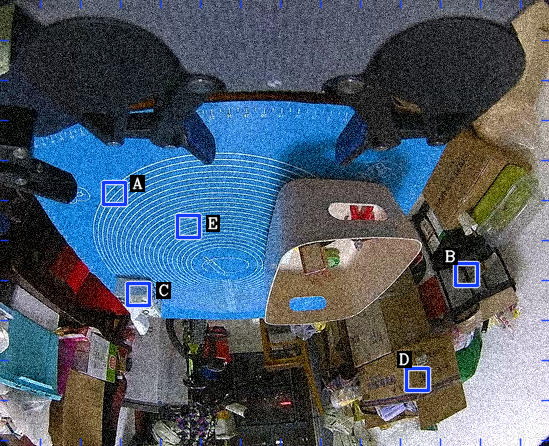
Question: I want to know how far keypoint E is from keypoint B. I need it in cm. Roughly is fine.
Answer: Looks like 101 centimeters.

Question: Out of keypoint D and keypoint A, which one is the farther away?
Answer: Keypoint D is further away.

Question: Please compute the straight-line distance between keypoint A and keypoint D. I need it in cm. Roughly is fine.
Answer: Estimated: 107 centimeters.

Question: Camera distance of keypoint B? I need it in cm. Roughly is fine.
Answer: About 79 centimeters.

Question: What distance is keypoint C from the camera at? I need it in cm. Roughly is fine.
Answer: About 51 centimeters.

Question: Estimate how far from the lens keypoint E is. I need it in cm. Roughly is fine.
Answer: Around 41 centimeters.

